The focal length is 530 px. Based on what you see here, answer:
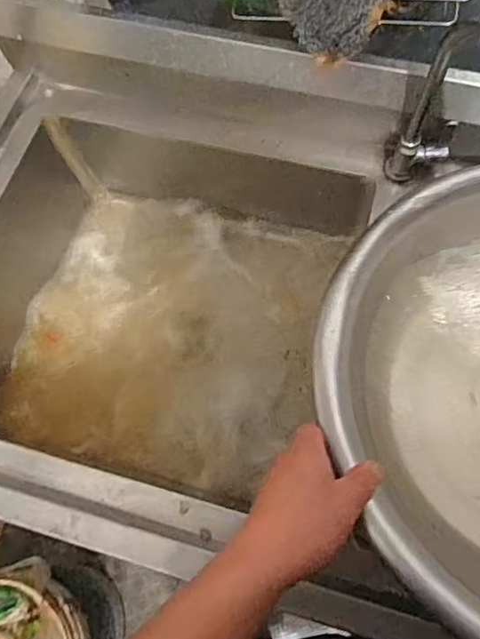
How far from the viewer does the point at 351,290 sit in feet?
1.686

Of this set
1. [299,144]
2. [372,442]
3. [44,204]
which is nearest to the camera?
[372,442]

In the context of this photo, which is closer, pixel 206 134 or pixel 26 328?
pixel 206 134

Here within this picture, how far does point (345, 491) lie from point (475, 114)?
526 mm

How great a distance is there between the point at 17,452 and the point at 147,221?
443mm

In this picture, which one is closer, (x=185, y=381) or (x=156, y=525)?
(x=156, y=525)

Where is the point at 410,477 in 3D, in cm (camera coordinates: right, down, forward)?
(17.3, 15.6, 55.8)

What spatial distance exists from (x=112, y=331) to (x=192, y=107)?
380 millimetres

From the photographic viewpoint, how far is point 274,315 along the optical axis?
874 millimetres

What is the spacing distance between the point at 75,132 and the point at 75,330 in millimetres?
318

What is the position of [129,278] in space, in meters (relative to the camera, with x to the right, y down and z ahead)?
(-0.187, -0.075, 0.913)

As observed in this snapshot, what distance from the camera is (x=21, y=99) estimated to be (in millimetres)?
769

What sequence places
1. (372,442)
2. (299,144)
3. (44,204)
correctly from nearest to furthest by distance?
(372,442)
(299,144)
(44,204)

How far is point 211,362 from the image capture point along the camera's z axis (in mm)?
869

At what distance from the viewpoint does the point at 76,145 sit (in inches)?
33.27

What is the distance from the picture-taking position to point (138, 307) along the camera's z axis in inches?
35.27

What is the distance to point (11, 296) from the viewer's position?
843 millimetres

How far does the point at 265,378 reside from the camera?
847mm

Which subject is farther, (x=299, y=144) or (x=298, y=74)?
(x=299, y=144)

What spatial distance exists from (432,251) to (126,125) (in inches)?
18.17

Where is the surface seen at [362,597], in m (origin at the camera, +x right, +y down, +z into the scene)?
(0.116, 0.256, 0.538)

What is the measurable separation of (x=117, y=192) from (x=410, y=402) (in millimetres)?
642

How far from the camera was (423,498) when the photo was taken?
551mm
